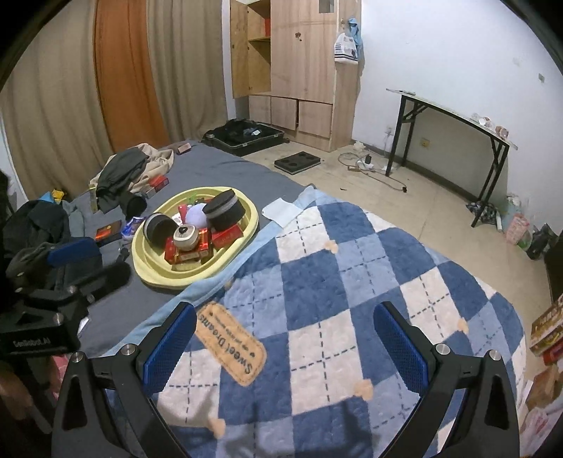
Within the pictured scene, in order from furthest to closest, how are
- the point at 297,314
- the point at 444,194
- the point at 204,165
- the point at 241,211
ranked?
the point at 444,194 → the point at 204,165 → the point at 241,211 → the point at 297,314

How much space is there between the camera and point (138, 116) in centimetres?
131.6

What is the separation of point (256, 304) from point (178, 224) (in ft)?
0.903

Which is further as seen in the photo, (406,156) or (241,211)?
(406,156)

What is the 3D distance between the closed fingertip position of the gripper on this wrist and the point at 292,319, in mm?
221

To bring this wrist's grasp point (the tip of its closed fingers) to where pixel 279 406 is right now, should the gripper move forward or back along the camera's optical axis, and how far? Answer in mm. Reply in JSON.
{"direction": "forward", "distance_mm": 108}

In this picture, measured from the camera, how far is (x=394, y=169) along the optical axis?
5.491 ft

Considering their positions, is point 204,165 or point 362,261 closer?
point 362,261

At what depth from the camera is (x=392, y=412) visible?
0.208 metres

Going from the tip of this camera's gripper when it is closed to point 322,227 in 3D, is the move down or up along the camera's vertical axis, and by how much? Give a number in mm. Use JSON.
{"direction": "up", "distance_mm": 63}

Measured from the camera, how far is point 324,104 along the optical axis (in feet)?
5.155

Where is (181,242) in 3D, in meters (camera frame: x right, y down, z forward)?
(-0.199, 0.005, 0.385)

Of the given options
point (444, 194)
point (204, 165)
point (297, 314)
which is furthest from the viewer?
point (444, 194)

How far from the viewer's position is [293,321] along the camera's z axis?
329mm

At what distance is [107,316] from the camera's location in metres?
0.327

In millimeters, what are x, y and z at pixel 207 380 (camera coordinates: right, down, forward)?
(-117, 210, 264)

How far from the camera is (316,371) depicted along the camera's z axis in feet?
0.889

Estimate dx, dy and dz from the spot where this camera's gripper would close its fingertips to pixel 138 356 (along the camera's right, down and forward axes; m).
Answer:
(-0.056, 0.007, -0.069)

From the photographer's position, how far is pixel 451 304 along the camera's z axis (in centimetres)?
30.8

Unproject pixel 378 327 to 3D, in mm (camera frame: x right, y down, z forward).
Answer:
(50, 47, 104)

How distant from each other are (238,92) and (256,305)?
2269 millimetres

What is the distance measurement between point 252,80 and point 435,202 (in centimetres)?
211.2

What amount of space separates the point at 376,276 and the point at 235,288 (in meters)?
0.256

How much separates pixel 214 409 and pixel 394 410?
0.257 meters

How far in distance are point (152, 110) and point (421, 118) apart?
230.1 centimetres

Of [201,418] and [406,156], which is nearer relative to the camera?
[201,418]

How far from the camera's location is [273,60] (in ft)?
5.075
